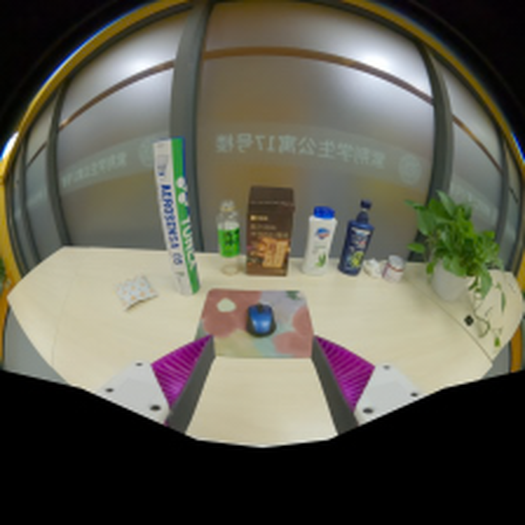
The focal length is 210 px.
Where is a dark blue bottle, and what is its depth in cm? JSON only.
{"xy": [359, 233], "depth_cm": 53.2}
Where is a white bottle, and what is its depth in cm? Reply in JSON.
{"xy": [324, 223], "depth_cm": 51.9}
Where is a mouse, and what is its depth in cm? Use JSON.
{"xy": [261, 322], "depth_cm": 40.9}
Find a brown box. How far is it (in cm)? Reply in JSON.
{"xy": [270, 209], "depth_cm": 49.0}
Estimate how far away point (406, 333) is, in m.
0.40
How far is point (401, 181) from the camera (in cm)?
60.8
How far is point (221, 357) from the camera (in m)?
0.37
